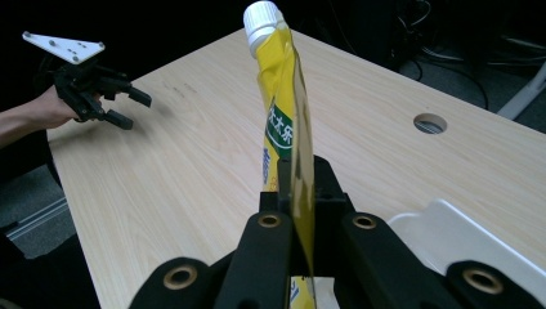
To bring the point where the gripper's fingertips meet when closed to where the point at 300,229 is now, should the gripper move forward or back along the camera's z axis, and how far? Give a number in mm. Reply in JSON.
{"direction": "back", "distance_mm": 39}

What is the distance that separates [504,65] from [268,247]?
1963 millimetres

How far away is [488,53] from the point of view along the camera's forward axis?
134.1 cm

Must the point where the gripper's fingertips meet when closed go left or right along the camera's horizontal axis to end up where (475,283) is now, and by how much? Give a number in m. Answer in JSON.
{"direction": "right", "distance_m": 0.029}

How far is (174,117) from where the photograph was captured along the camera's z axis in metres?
0.548

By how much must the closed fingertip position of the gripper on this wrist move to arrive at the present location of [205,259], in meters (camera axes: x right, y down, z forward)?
(-0.093, 0.125, 0.237)

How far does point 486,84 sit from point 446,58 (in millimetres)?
250

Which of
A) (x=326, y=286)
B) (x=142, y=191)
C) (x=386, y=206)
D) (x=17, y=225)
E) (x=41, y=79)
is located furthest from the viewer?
(x=17, y=225)

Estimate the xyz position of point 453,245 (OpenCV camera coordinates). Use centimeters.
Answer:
(17.6, 8.8, 27.0)

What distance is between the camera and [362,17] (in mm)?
1410

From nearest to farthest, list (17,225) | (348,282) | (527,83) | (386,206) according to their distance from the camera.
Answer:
1. (348,282)
2. (386,206)
3. (17,225)
4. (527,83)

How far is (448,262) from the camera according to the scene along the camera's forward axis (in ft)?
0.936

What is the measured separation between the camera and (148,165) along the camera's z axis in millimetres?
471

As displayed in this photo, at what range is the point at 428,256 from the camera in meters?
0.308

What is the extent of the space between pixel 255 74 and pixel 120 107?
0.979 ft

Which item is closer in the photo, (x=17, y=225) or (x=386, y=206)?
(x=386, y=206)

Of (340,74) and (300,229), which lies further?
(340,74)

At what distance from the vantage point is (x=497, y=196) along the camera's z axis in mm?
352

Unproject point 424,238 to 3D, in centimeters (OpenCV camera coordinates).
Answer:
(16.4, 9.1, 30.1)

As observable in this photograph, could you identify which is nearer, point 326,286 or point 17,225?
point 326,286

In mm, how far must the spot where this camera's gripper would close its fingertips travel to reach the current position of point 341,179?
303

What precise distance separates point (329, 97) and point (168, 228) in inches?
13.93

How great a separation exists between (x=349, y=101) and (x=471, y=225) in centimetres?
31.2

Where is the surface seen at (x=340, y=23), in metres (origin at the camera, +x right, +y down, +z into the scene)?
(0.370, -0.710, 1.517)

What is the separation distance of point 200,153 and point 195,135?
4.8cm

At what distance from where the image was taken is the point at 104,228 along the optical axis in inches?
15.73

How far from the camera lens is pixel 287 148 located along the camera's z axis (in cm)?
11.5
